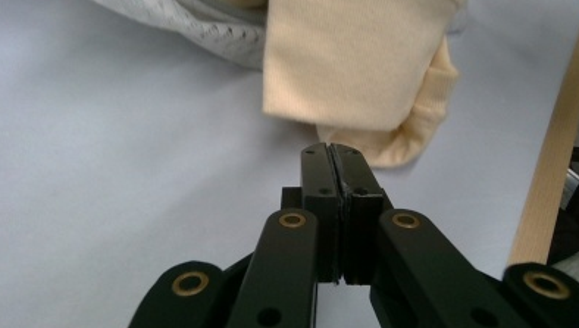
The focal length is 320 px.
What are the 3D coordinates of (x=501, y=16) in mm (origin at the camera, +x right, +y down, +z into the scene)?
(147, -102, 216)

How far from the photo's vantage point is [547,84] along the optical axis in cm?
20.2

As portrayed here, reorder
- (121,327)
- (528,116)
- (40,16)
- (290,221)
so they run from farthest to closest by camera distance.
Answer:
1. (528,116)
2. (40,16)
3. (121,327)
4. (290,221)

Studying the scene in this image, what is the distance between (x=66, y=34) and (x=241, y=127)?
8.0 cm

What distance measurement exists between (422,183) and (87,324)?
139 mm

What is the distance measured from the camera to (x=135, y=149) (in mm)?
120

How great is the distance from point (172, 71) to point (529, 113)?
0.200 m

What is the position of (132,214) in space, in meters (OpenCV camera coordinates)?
(-0.054, 0.017, 0.111)

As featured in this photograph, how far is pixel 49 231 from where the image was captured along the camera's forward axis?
0.103 metres

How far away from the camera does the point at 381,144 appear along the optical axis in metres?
0.136

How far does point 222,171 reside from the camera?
125 millimetres

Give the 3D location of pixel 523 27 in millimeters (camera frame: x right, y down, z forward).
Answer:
(165, -96, 219)

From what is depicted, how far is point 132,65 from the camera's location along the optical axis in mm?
133

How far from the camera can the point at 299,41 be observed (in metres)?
0.111

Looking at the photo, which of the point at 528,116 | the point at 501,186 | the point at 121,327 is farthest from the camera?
the point at 528,116

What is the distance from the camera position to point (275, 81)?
11.6 centimetres

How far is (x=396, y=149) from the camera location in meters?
0.139

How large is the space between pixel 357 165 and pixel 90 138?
0.316 ft

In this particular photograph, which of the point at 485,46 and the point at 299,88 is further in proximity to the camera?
the point at 485,46

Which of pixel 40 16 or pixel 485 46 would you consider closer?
pixel 40 16

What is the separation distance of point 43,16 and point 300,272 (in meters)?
0.148

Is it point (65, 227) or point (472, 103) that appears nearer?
point (65, 227)

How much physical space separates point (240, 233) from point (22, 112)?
8.9 cm
